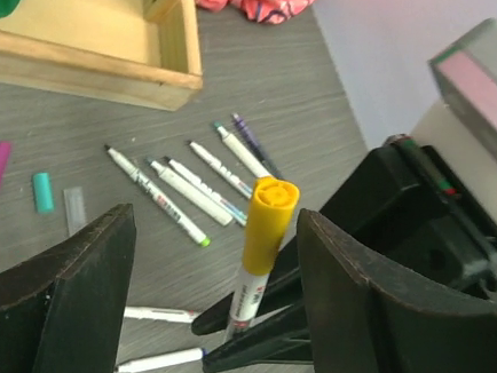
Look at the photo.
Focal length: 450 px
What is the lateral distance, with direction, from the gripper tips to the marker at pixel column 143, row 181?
6.9 centimeters left
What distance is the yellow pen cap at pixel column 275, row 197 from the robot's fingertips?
around 3.5 centimeters
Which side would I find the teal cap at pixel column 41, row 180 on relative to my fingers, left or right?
left
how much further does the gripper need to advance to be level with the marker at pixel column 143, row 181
around 16.5 centimeters
